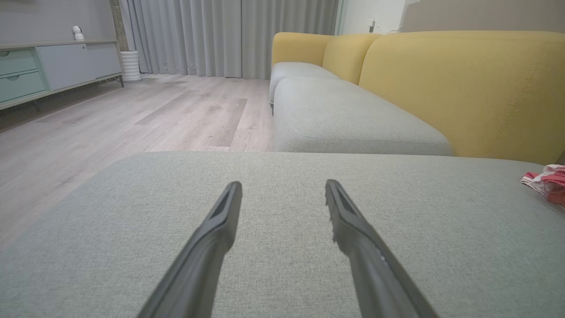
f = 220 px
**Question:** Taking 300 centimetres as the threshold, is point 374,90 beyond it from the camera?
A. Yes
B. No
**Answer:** B.

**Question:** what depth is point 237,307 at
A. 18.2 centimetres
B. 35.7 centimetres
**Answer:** A.

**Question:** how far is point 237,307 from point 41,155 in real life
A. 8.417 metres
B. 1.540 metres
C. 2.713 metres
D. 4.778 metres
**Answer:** B.

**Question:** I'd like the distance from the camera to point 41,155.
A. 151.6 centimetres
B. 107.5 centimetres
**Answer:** B.

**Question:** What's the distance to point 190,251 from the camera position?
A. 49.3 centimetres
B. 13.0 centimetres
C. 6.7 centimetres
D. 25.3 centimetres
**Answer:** C.

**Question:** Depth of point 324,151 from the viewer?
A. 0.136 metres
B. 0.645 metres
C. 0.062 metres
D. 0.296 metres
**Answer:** B.

